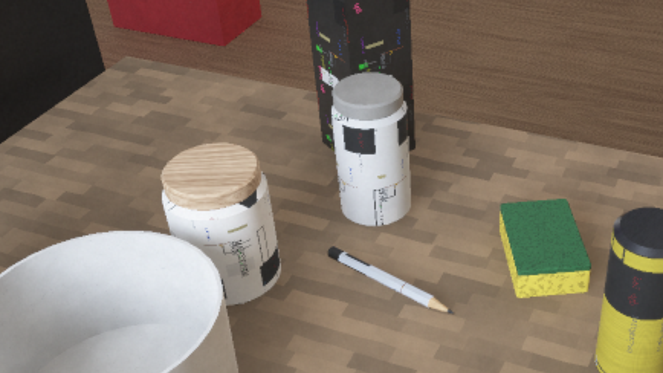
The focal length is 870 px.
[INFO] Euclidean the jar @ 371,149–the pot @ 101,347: 26.7cm
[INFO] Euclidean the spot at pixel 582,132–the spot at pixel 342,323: 205.2cm
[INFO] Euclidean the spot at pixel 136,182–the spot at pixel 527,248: 40.1cm
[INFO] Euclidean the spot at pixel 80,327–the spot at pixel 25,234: 17.2cm
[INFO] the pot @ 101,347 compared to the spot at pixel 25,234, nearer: The pot @ 101,347
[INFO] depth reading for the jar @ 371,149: 73.9cm
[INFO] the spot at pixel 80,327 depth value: 69.9cm
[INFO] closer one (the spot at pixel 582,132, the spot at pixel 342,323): The spot at pixel 342,323
